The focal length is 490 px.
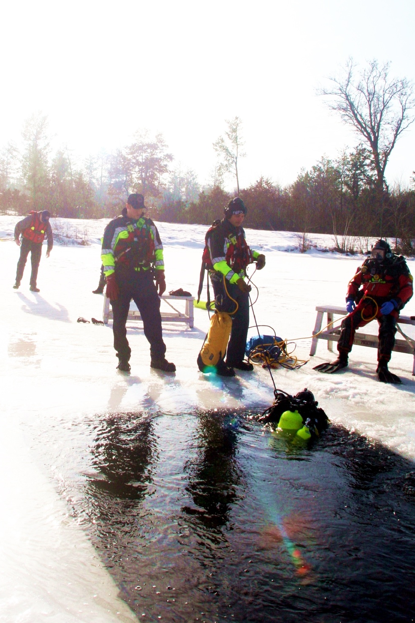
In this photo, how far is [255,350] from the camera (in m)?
5.97

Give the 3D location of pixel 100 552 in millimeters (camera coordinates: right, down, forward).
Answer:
(-476, 1074, 2208)

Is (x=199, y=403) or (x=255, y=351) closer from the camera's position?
(x=199, y=403)

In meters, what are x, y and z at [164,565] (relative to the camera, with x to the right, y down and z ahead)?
(-0.19, 1.10, 2.14)

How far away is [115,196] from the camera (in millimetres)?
46929

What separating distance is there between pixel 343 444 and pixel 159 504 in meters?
1.53

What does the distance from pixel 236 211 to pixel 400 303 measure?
2.06 metres

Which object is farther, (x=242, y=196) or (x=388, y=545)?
(x=242, y=196)

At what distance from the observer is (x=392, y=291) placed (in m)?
5.48

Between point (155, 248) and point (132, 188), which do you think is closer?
point (155, 248)

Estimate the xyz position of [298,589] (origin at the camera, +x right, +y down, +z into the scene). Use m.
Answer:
(0.38, 1.15, 2.04)

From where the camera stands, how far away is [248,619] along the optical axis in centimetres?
187

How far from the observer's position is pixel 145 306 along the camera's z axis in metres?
5.17

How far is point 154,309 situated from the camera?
205 inches

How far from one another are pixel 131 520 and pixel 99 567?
0.38 metres

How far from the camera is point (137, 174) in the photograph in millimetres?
45892

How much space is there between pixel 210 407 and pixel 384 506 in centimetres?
178

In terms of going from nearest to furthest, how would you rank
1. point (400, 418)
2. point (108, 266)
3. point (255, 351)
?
point (400, 418)
point (108, 266)
point (255, 351)

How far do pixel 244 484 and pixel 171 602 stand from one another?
103 centimetres

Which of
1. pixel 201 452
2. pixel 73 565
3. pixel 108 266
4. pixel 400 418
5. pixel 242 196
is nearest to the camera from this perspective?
pixel 73 565

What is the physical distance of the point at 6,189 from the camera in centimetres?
3819

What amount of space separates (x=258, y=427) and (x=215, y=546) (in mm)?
1589

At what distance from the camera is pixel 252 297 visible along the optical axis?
1023cm
